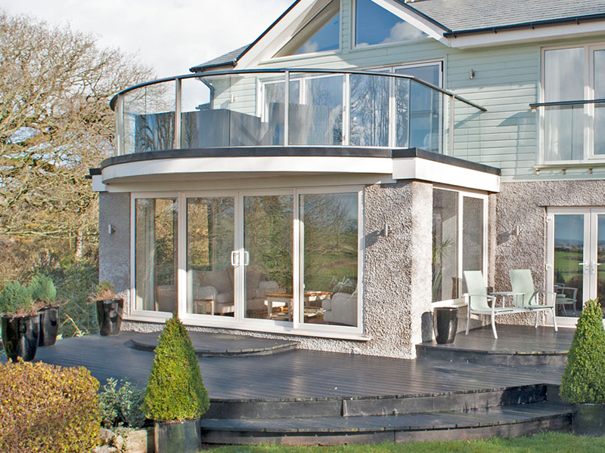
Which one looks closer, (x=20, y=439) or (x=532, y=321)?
(x=20, y=439)

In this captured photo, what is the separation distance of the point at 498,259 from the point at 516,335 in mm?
1890

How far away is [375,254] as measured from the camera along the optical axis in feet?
30.9

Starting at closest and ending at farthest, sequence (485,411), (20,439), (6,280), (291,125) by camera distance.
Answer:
(20,439) < (485,411) < (291,125) < (6,280)

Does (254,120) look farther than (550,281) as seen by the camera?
No

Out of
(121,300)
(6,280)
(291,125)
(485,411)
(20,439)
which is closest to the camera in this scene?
(20,439)

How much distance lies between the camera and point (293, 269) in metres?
10.0

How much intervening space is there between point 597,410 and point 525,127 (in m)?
6.10

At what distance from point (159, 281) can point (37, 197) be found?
772 centimetres

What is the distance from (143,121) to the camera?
10.4 m

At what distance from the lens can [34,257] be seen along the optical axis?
65.0 ft

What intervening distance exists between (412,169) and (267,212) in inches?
95.9

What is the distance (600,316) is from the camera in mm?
6835

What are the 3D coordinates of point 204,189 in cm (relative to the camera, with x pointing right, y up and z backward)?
(-158, 60, -1079)

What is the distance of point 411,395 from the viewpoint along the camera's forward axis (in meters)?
6.94

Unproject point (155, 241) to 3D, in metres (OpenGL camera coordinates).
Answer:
(-2.52, -0.27, -11.46)

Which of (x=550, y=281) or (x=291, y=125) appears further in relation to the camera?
(x=550, y=281)

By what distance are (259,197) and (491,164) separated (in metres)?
4.32

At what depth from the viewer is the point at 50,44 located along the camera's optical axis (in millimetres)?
18979

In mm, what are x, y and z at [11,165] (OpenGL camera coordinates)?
(-7512, 1573, -17310)

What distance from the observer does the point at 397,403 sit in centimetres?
693

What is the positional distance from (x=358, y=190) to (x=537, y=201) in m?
3.76

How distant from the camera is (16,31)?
59.4ft
